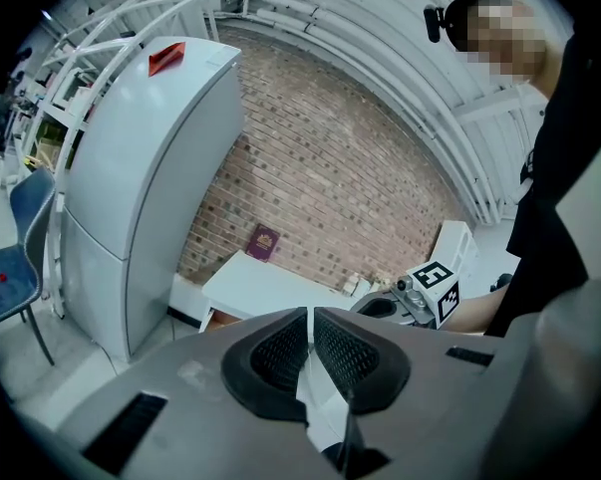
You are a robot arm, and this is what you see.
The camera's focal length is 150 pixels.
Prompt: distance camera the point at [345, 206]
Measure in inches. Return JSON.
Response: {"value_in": 43.5}

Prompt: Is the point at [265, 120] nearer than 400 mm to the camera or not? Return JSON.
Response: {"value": false}

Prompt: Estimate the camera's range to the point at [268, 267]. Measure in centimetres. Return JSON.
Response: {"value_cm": 96.6}

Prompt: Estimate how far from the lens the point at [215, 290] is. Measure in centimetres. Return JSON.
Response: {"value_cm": 46.5}

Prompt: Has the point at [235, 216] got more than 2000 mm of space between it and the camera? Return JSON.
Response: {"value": false}

